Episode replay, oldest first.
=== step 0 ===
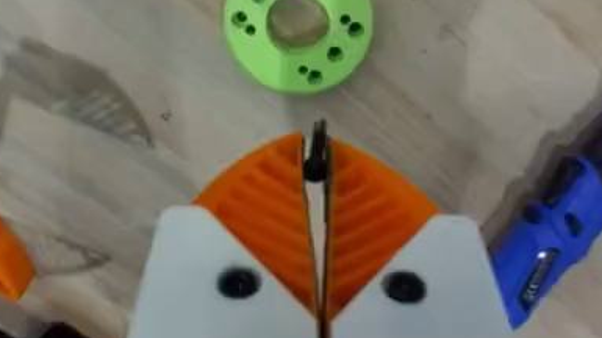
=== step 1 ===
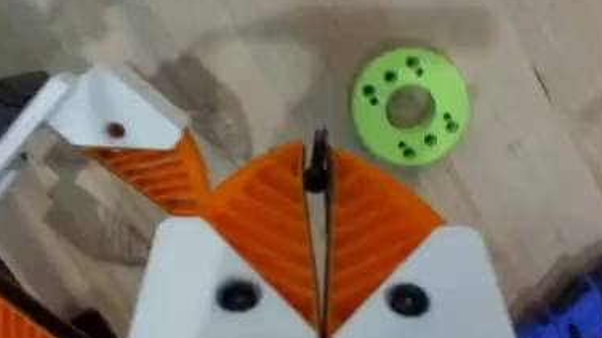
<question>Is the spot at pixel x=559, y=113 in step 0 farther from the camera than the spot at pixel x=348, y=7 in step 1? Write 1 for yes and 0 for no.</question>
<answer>0</answer>
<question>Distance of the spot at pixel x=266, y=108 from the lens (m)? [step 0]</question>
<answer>0.377 metres.</answer>
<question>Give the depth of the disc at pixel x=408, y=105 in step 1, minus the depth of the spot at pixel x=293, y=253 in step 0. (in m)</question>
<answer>0.297 metres.</answer>
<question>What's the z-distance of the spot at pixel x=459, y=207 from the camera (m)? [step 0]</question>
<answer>0.407 metres.</answer>
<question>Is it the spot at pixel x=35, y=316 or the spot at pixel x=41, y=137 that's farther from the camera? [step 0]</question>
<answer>The spot at pixel x=35, y=316.</answer>
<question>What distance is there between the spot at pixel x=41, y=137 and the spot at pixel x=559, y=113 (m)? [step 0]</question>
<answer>0.348 metres.</answer>
